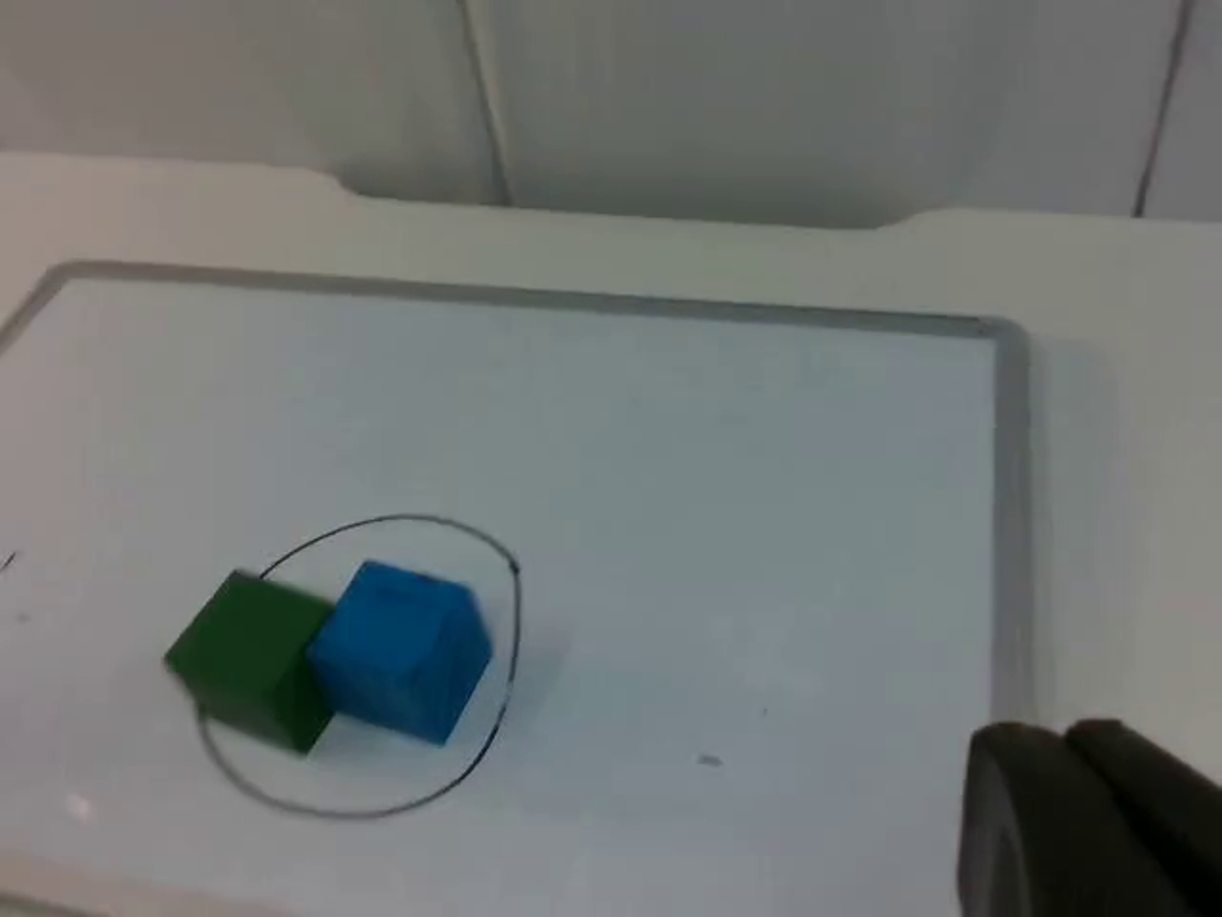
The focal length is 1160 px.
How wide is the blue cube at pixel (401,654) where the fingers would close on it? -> ~6.9 cm.
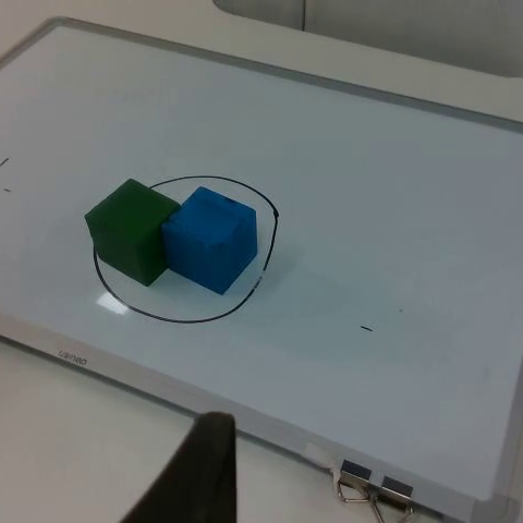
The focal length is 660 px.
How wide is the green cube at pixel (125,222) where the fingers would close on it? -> ~5.6 cm.
